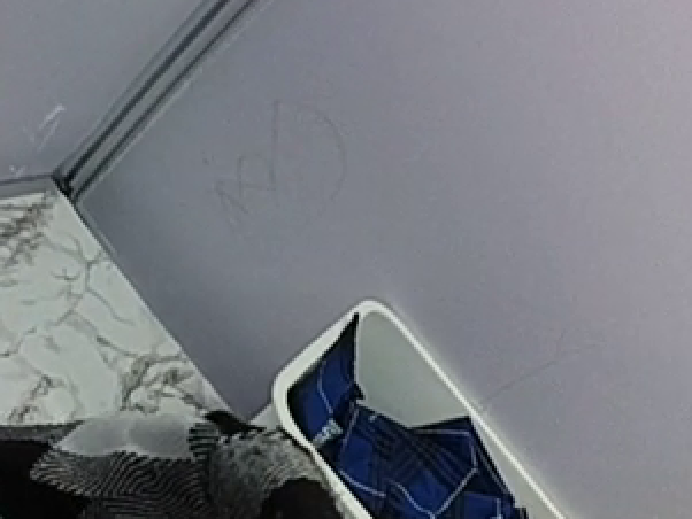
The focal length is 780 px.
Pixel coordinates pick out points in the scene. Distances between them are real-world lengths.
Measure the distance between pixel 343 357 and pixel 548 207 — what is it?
0.23 m

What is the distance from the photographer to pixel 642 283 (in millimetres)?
666

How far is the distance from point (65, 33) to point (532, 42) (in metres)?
0.40

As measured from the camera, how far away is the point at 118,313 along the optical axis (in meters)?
0.71

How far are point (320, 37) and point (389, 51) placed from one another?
6.9 centimetres

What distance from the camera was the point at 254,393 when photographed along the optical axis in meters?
0.81

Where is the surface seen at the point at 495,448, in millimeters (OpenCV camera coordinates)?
(146, 184, 732)

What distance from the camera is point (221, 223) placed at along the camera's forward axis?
0.79m

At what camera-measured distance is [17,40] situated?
1.761ft

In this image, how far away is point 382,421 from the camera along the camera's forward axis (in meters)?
0.70

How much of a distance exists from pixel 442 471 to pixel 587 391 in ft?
0.51

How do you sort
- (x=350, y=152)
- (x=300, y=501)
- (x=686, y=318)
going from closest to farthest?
(x=300, y=501) < (x=686, y=318) < (x=350, y=152)

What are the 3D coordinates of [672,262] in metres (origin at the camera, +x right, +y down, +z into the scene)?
(0.292, 0.005, 0.654)

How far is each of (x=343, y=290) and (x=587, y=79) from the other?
306 mm

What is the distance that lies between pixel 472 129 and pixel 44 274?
40.8 centimetres

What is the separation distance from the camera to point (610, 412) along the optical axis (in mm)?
697

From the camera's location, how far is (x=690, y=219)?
0.64 metres

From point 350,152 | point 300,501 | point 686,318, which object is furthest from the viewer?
point 350,152

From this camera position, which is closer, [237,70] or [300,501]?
[300,501]

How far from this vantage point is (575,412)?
709 mm

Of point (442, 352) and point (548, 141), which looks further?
point (442, 352)

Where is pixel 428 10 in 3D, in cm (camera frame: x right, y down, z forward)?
(7.7, -22.6, 67.9)

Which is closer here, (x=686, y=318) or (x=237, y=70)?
(x=686, y=318)
